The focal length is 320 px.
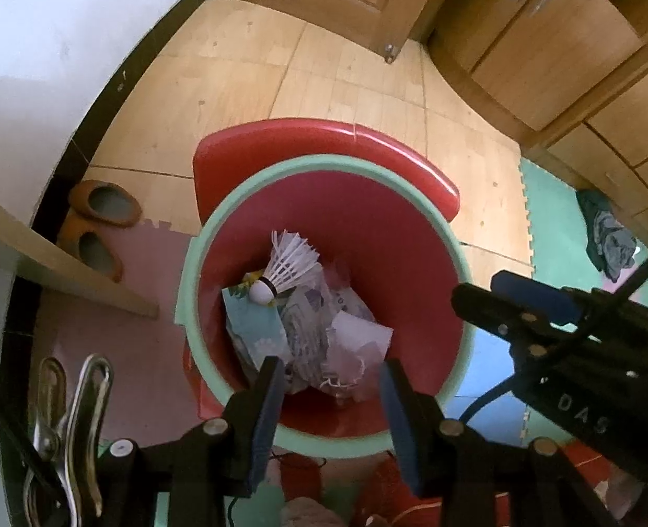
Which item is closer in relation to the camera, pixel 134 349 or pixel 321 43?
pixel 134 349

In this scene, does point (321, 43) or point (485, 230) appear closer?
point (485, 230)

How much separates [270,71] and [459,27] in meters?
0.741

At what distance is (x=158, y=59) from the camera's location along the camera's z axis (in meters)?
0.856

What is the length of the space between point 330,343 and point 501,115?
1.169m

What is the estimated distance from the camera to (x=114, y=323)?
24.42 inches

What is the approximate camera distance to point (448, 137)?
100.2 centimetres

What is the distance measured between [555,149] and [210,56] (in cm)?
133.2

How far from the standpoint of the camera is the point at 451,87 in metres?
1.100

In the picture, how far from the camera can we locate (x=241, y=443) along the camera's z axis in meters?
0.073

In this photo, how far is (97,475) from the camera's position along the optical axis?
5.1 centimetres

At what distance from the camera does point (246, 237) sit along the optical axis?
0.310 m

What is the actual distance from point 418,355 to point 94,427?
31.5 cm

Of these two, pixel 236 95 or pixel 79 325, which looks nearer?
pixel 79 325

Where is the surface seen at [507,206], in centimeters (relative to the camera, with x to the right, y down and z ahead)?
(64.2, -20.8, 98.2)

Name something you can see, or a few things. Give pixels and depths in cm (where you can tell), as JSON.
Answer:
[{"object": "pale blue sheet", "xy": [252, 323], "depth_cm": 32.6}, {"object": "white shuttlecock", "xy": [286, 266], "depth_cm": 33.8}, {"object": "white wall", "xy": [45, 31]}, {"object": "light wooden floor", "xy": [343, 78], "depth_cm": 97.5}, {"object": "round bin", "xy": [327, 164], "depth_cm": 27.8}, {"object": "metal clip", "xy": [77, 443], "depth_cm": 5.3}]

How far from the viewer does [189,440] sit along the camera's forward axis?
2.69 inches

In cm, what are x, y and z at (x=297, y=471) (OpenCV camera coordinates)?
(-6.3, 46.4, 60.6)
